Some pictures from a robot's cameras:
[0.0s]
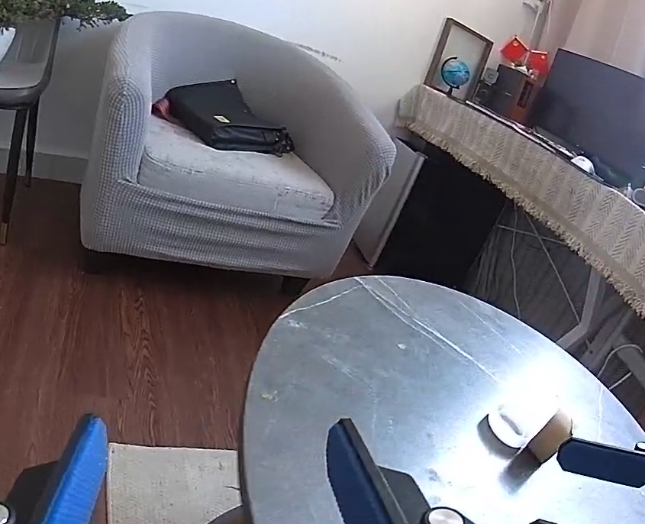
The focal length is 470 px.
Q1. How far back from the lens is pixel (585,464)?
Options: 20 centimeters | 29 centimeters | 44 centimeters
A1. 20 centimeters

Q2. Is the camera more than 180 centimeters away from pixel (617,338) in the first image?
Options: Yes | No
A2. No

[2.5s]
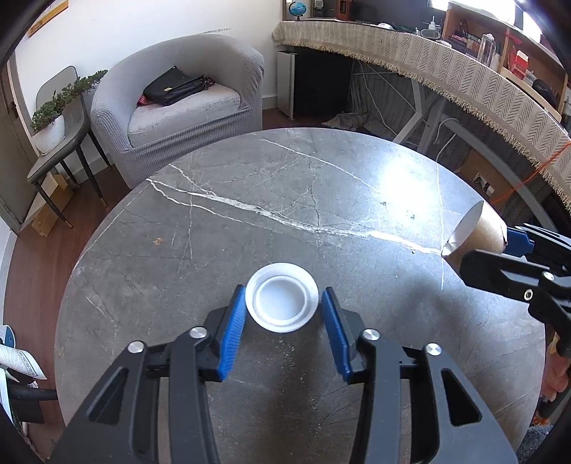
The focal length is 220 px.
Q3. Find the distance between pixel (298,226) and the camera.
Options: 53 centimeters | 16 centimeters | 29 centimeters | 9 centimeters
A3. 16 centimeters

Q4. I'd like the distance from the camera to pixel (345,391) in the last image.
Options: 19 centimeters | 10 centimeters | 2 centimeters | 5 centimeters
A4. 10 centimeters

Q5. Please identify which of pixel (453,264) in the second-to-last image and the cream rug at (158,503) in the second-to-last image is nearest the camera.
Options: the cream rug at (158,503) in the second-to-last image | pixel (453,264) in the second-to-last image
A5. the cream rug at (158,503) in the second-to-last image

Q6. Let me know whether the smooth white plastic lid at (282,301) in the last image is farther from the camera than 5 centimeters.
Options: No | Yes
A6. Yes

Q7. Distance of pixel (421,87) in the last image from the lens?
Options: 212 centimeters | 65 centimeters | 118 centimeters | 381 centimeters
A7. 65 centimeters

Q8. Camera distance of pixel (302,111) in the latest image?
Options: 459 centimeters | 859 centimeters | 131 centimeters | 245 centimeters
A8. 131 centimeters

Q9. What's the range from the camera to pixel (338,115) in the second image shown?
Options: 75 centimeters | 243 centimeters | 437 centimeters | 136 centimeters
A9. 136 centimeters

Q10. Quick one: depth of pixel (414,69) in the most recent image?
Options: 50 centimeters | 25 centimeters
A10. 50 centimeters

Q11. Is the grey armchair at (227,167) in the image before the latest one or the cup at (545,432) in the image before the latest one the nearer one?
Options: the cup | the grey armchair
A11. the cup

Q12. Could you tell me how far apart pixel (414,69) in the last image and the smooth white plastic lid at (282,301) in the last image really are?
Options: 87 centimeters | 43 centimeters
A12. 87 centimeters

